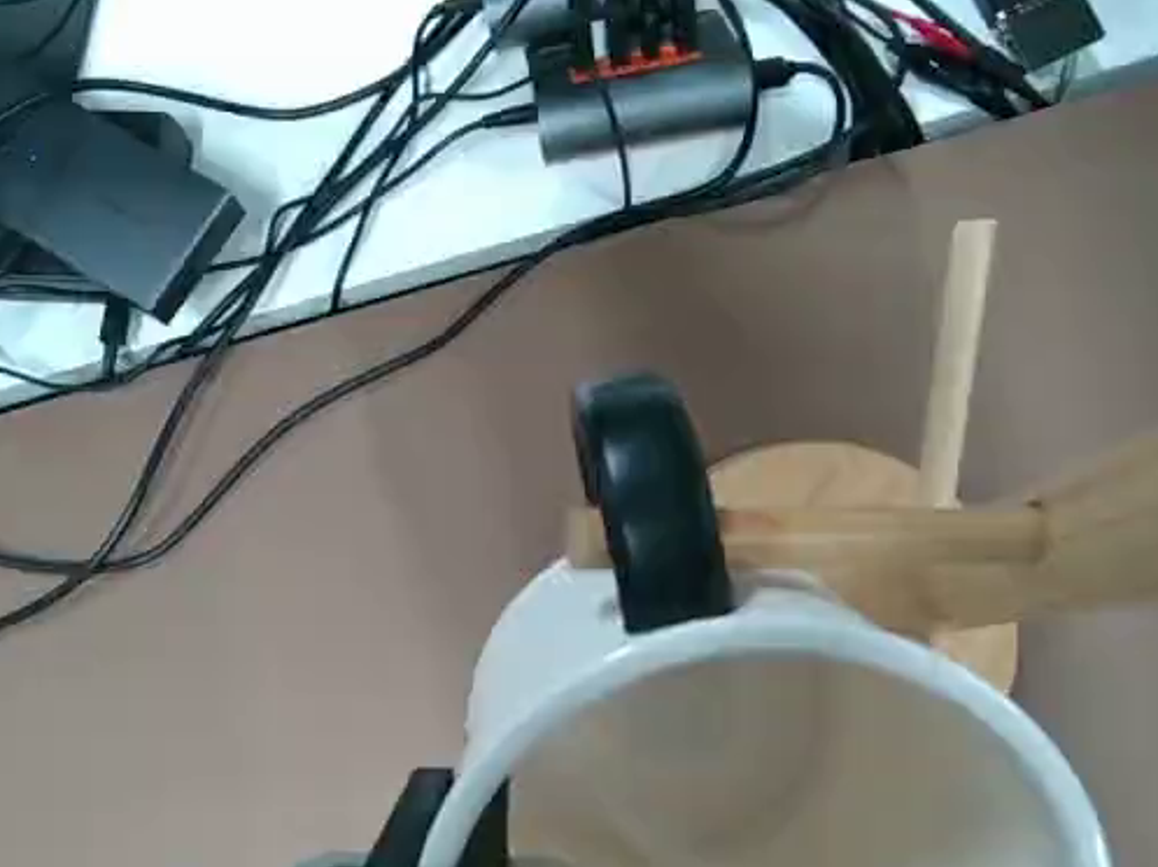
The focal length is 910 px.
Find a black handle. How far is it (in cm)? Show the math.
Location: (644, 467)
Opposite edges: (623, 379), (677, 623)
Apparent size = √((677 - 623)² + (623 - 379)²) = 250 px
Real size ≈ 3.6 cm
Distance from the camera = focal length × real size / apparent size = 910 × 3.6 / 250 = 13.1 cm
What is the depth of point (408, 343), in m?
0.408
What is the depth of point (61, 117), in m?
0.386
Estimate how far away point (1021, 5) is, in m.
0.386
